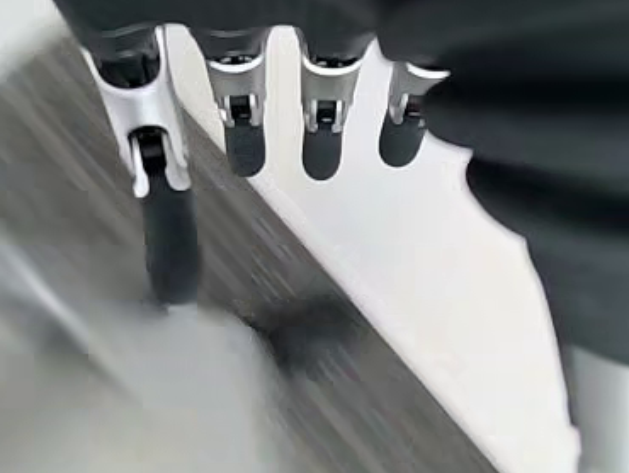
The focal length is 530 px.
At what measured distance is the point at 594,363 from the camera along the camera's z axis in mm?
78

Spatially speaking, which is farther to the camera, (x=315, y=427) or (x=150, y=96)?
(x=315, y=427)

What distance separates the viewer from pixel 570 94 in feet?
0.19

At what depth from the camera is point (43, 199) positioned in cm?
62.0

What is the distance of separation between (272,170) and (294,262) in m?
0.12

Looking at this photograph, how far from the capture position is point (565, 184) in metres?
0.06

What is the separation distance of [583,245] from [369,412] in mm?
529

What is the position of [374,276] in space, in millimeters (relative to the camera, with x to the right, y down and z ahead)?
(66, 45, 587)

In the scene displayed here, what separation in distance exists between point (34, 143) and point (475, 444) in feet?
1.98

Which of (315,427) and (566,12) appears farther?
(315,427)

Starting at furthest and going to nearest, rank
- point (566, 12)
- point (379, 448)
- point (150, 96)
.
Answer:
point (379, 448) → point (150, 96) → point (566, 12)

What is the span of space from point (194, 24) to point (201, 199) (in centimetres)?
54.4

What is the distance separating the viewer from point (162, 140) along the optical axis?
0.429 feet

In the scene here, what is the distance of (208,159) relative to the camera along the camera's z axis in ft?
2.06

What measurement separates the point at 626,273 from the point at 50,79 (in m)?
0.72

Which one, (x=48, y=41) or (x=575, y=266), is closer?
(x=575, y=266)

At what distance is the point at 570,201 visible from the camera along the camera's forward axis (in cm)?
6.4

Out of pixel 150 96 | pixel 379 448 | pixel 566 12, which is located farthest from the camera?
pixel 379 448

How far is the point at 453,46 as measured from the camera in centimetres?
6.3

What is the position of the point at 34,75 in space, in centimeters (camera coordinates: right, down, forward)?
(-34.3, -19.6, 65.5)

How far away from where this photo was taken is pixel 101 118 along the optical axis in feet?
2.10

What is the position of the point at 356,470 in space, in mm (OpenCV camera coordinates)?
(42, 244, 547)

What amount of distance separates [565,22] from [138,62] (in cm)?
8.2
